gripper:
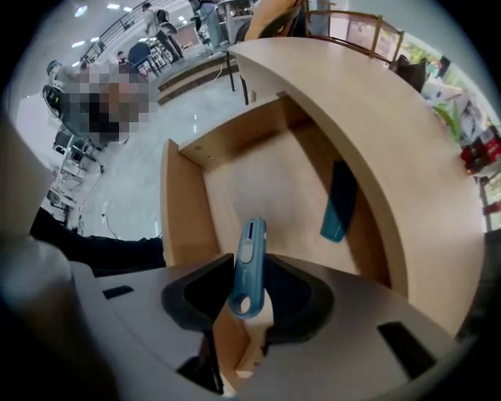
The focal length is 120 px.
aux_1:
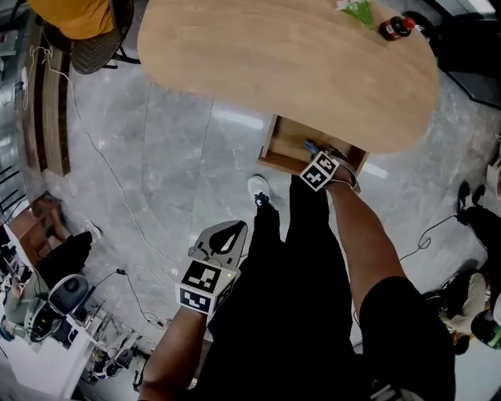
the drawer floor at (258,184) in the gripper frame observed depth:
19.2 cm
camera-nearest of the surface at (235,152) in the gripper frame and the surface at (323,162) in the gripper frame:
the surface at (323,162) in the gripper frame
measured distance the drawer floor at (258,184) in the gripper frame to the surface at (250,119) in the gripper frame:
10.7 cm
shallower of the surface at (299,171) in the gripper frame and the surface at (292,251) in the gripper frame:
the surface at (292,251) in the gripper frame
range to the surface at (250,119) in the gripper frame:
16.9 cm
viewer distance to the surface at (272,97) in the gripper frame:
14.9 cm
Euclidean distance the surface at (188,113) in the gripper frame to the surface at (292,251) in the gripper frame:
129.0 cm
